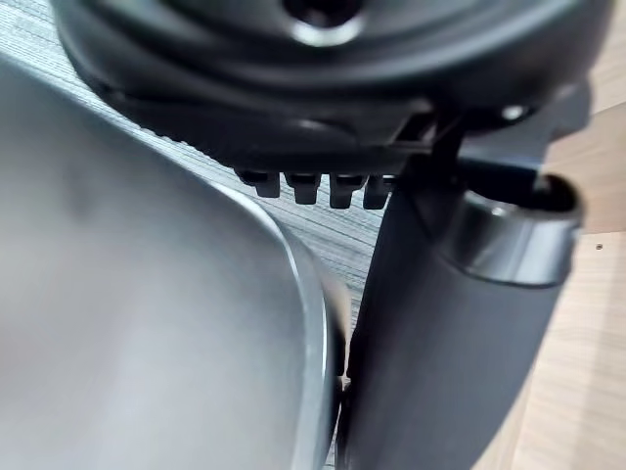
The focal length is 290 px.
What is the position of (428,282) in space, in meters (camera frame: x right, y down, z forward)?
(0.017, 0.005, 0.047)

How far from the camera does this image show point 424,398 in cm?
5.3

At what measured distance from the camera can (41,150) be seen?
4.9 cm

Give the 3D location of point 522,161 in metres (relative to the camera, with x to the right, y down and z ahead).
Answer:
(0.034, -0.015, 0.050)

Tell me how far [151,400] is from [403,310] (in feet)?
0.14

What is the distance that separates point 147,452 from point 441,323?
0.163 ft

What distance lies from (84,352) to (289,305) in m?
0.03

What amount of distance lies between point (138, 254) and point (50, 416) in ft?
0.09

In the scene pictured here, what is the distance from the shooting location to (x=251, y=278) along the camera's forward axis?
0.200 feet

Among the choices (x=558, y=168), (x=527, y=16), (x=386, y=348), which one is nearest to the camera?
(x=527, y=16)

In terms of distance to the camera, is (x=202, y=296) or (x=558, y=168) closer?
(x=202, y=296)

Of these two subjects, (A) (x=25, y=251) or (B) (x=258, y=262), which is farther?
(B) (x=258, y=262)

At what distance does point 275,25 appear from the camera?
0.04m

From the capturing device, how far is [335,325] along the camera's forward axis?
0.218ft

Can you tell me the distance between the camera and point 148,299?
0.165 ft

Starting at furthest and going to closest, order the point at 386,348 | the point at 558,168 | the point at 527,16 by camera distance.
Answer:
the point at 558,168
the point at 386,348
the point at 527,16

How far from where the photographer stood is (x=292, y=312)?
0.06m

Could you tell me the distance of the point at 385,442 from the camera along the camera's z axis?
0.06 meters

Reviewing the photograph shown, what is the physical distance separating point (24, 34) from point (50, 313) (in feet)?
2.16

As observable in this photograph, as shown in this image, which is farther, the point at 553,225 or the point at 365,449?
the point at 365,449

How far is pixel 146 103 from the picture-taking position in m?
0.05

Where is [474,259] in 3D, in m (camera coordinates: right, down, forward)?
(0.022, 0.001, 0.043)

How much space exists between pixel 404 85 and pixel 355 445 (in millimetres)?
72
